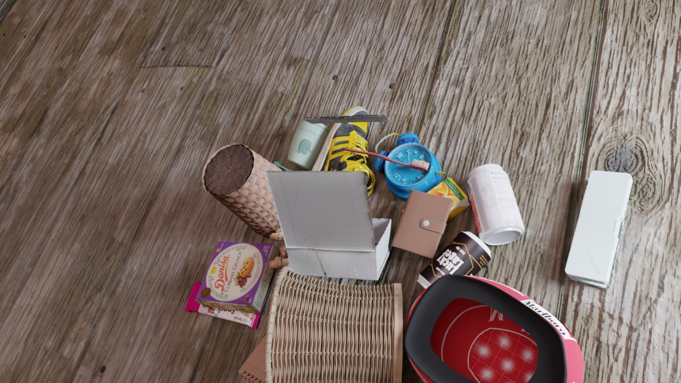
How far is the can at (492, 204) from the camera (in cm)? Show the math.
Endpoints: (481, 165), (505, 244)
Real span ≈ 15.1 cm
Apparent span = √((505 - 481)² + (244 - 165)²) = 83 px
Focal length ≈ 490 px
Depth = focal length × real span / apparent span = 490 × 15.1 / 83 = 89.1 cm
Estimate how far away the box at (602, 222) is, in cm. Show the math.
Endpoints: (613, 172), (585, 283)
Real span ≈ 19.4 cm
Apparent span = √((613 - 585)² + (283 - 172)²) = 114 px
Depth = focal length × real span / apparent span = 490 × 19.4 / 114 = 83.4 cm
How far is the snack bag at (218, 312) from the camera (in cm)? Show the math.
Endpoints: (189, 295), (260, 314)
Real span ≈ 16.0 cm
Apparent span = √((260 - 189)² + (314 - 295)²) = 73 px
Depth = focal length × real span / apparent span = 490 × 16.0 / 73 = 107.4 cm
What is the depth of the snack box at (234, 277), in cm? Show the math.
Endpoints: (201, 282), (270, 282)
Real span ≈ 14.9 cm
Apparent span = 270 - 201 = 69 px
Depth = focal length × real span / apparent span = 490 × 14.9 / 69 = 105.8 cm
